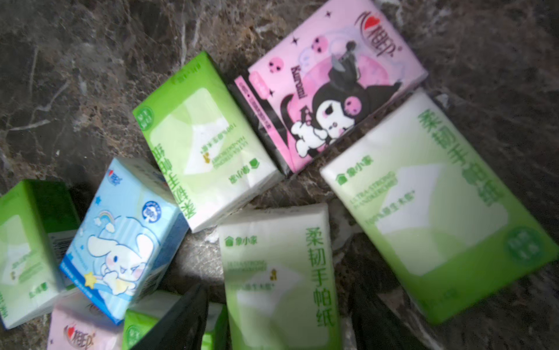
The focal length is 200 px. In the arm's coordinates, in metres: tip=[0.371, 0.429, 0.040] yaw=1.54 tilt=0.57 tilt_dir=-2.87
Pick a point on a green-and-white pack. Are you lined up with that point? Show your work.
Green-and-white pack: pixel (278, 267)
Spot straight below the gripper: (277, 291)
Gap right in the image ≈ 0.002 m
Gap up in the image ≈ 0.014 m
Image right, in the arm's axes = (cos(yaw), sin(yaw)) = (cos(1.54), sin(1.54)) = (0.031, 1.000)
Image up, in the arm's axes = (-sin(yaw), cos(yaw)) = (-1.000, 0.031)
Move = gap right × image right + gap up × image up = 0.002 × (0.031, 1.000) + 0.014 × (-1.000, 0.031) = (-0.014, 0.002) m
Goal = tip + move = (0.371, 0.429) + (-0.014, 0.002) = (0.357, 0.431) m
Distance to move = √((-0.014)² + 0.002²) = 0.014 m
Lined up (within 0.02 m)? 0.014 < 0.02, so yes
